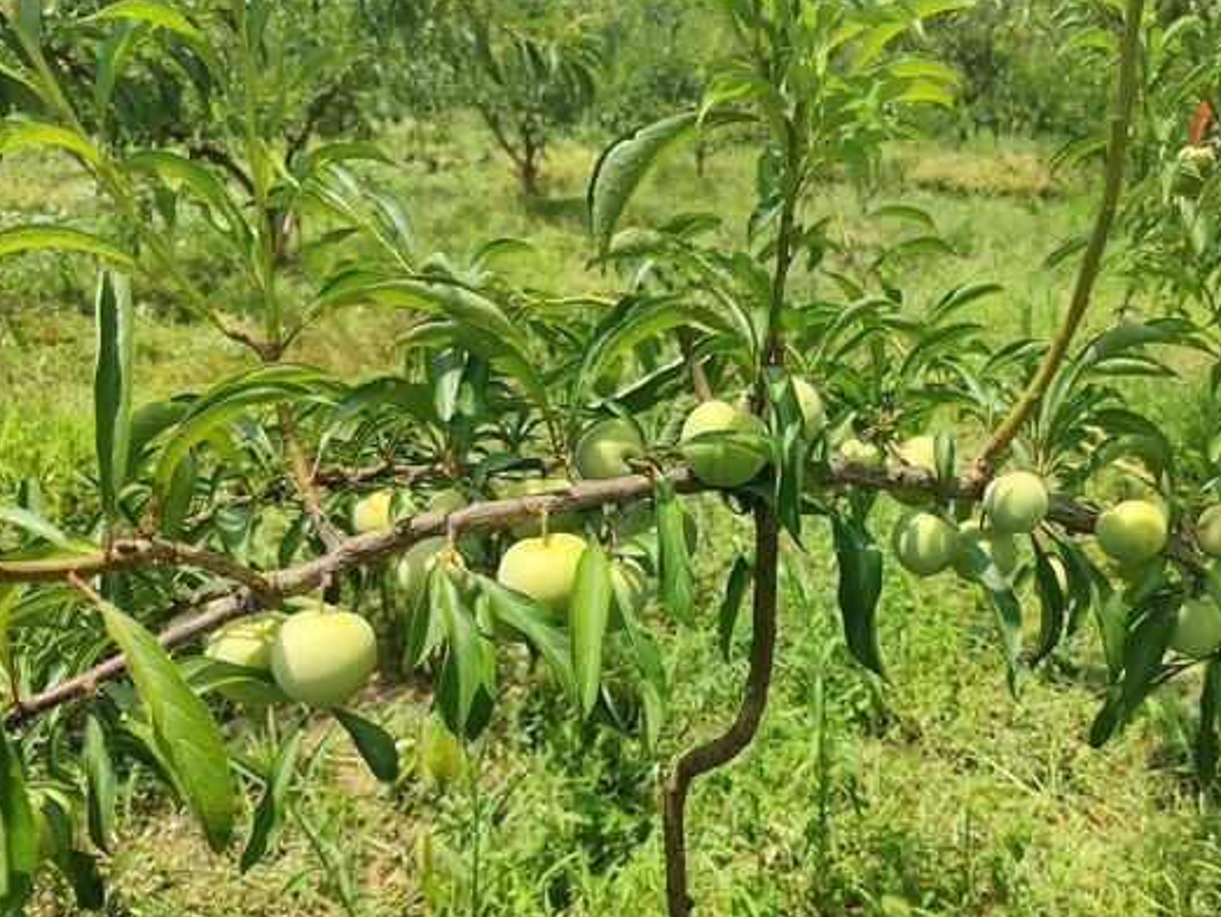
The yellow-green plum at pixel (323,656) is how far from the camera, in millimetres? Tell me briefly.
The estimated depth of the yellow-green plum at pixel (323,656) from the camera is 535mm.
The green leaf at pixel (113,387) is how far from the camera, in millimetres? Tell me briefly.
The estimated depth of the green leaf at pixel (113,387) from the camera is 488mm.
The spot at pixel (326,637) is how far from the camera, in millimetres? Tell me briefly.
The estimated depth of the spot at pixel (326,637) from the camera is 536mm.
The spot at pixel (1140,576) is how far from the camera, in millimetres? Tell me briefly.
The estimated depth of the spot at pixel (1140,576) from the camera is 674mm.
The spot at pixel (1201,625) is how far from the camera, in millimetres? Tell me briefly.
The estimated depth of the spot at pixel (1201,625) from the camera is 663mm.
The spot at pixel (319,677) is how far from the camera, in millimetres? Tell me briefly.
The estimated depth of the spot at pixel (319,677) from the camera is 535mm.
